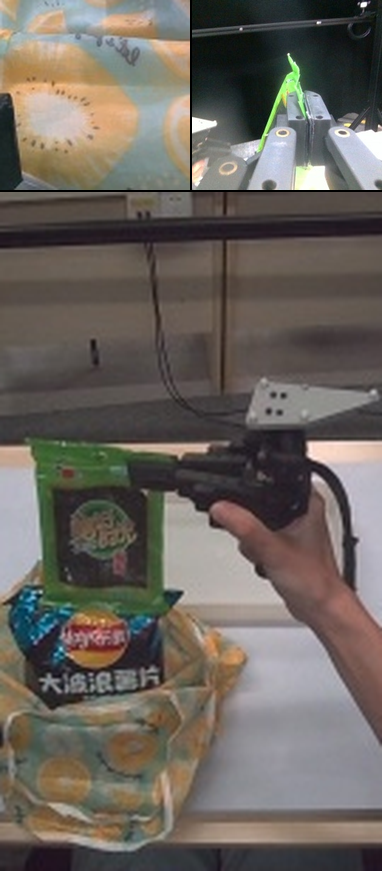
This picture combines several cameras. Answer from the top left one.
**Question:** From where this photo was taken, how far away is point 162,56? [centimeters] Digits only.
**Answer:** 10.1

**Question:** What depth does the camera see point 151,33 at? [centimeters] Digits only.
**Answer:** 14.2

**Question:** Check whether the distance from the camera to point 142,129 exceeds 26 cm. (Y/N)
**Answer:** N

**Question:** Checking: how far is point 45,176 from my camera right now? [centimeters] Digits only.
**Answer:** 9.7

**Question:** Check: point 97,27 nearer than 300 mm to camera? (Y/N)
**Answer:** Y

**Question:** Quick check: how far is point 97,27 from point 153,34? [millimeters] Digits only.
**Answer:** 22

